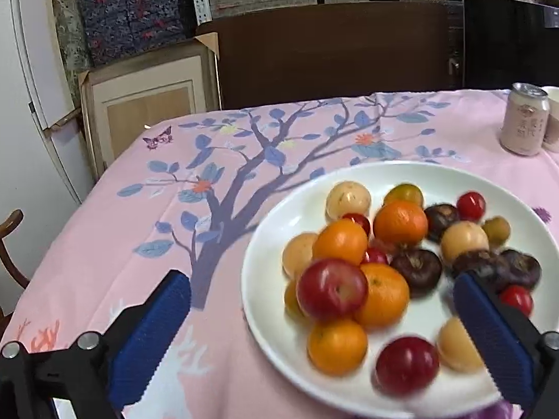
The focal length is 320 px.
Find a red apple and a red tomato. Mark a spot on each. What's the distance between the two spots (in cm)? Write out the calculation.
Red apple: at (330, 286), depth ≈ 16.8 cm
Red tomato: at (469, 204), depth ≈ 27.3 cm
Offset in the image plane ≈ 13.7 cm
Depth offset = 27.3 - 16.8 = 10.5 cm
Straight-line distance = sqrt(offset in the image plane^2 + depth offset^2) = sqrt(13.7^2 + 10.5^2) = 17.3 cm
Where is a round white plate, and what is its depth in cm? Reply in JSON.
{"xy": [455, 395], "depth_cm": 15.0}
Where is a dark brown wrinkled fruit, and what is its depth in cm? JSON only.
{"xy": [420, 265], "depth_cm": 22.8}
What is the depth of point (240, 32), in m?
1.000
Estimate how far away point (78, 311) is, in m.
0.219
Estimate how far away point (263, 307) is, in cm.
21.3
